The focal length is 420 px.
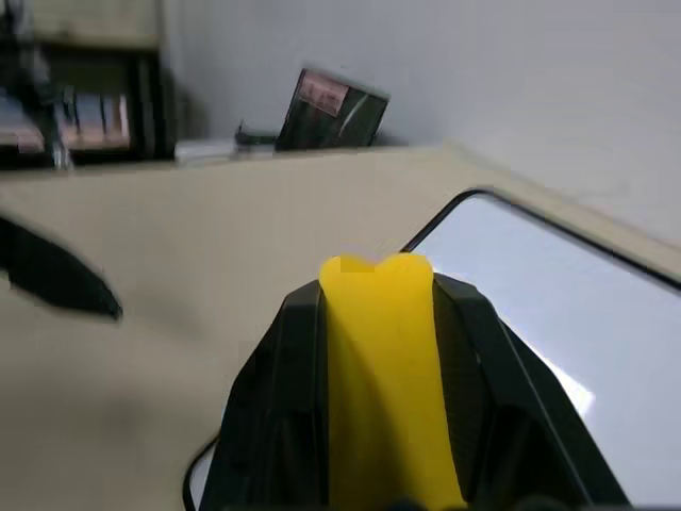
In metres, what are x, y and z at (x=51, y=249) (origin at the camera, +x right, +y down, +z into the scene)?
(-0.116, -0.002, 0.169)

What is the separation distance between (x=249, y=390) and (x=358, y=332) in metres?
0.03

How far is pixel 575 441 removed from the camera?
0.06 meters

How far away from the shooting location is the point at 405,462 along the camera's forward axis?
0.265ft

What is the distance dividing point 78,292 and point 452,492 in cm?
16.1

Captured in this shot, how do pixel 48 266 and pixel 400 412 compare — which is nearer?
pixel 400 412

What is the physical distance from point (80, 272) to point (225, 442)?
141mm

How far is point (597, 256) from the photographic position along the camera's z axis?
14.4 cm

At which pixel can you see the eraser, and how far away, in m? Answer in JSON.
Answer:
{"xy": [383, 362], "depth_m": 0.087}

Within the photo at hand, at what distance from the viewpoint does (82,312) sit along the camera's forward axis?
0.572ft

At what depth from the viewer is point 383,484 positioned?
0.08 metres

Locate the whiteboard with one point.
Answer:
(576, 319)

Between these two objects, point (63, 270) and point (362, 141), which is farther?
point (362, 141)

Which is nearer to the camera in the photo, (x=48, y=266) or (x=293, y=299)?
(x=293, y=299)

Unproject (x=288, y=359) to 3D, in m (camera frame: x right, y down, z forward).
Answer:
(-0.008, 0.017, 0.068)

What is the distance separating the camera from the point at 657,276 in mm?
134

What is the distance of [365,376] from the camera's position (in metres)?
0.09

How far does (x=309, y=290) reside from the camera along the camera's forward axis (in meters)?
0.09
